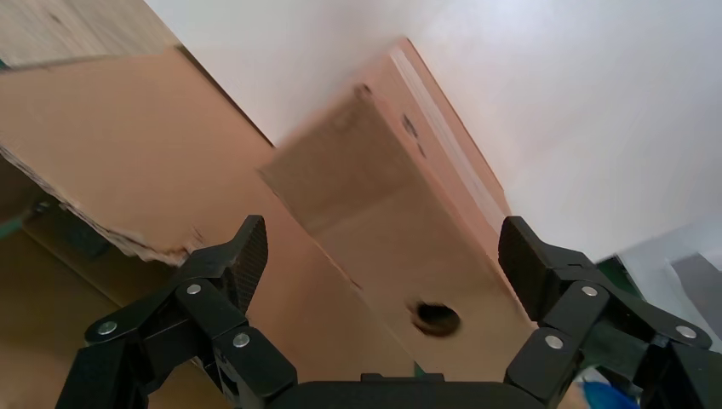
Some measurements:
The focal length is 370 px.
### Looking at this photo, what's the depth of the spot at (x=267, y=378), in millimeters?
74

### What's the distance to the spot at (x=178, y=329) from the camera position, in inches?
3.9

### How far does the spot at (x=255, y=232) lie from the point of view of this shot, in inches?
5.8

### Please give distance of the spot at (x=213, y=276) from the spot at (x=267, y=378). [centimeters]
4.8

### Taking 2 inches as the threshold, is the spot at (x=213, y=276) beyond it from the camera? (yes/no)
yes

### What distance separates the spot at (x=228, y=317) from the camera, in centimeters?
9.2

